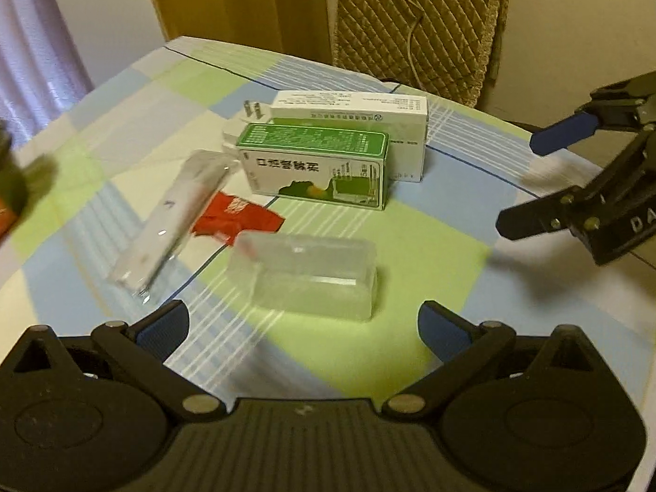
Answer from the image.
Is the red candy packet at (228,216) lost if only the left half of the frame is kept?
Options: yes | no
=> no
Suppose I mirror this picture across its vertical axis. Would the red candy packet at (228,216) then appear on the left or right?
Options: right | left
=> right
